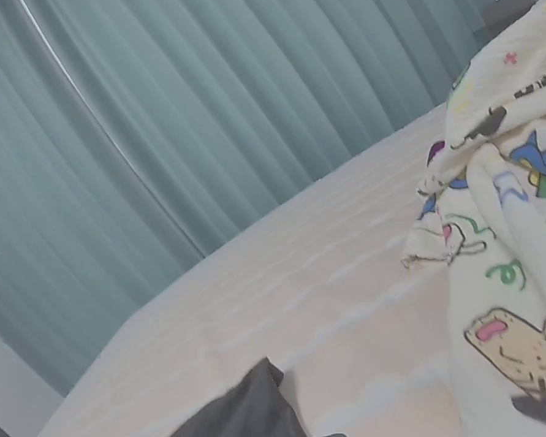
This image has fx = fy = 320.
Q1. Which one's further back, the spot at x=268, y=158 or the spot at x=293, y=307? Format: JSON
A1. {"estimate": "spot at x=268, y=158"}

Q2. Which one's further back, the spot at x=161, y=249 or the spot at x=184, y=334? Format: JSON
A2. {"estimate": "spot at x=161, y=249"}

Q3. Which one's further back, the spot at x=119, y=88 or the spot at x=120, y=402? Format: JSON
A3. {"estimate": "spot at x=119, y=88"}

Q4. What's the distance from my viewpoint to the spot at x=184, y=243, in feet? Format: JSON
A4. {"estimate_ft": 5.1}

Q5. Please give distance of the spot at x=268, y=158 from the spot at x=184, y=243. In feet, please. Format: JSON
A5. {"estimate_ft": 1.9}

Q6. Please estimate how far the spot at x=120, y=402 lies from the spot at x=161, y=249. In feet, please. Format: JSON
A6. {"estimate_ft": 4.0}

